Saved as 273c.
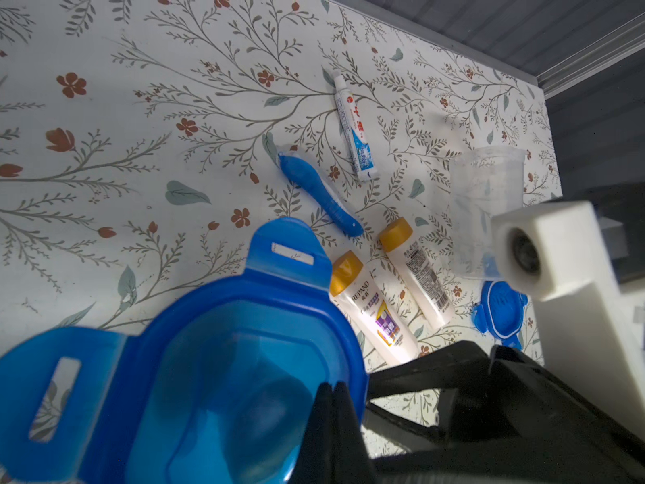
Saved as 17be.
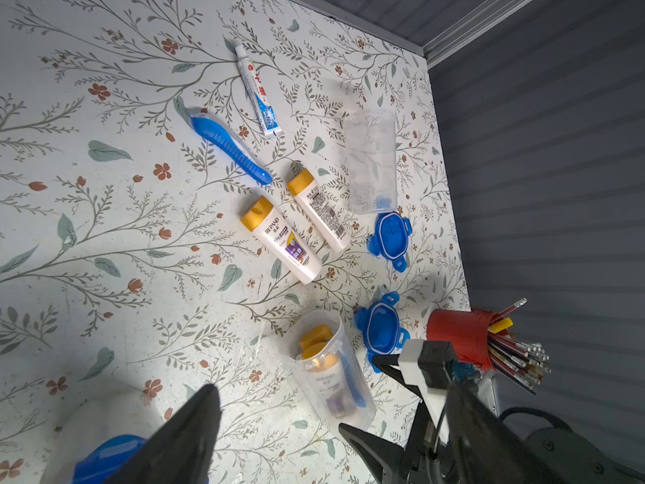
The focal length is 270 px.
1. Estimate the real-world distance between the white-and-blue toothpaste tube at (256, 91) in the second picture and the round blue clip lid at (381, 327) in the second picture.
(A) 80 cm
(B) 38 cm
B
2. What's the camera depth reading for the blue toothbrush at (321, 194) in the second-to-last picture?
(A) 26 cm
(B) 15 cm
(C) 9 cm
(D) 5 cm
A
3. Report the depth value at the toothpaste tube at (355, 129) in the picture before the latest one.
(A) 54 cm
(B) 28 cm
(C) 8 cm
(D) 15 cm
B
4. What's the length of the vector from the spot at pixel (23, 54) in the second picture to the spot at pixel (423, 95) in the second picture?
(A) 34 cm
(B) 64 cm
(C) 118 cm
B
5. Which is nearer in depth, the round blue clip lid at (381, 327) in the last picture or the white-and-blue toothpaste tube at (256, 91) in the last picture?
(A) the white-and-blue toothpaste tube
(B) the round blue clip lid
A
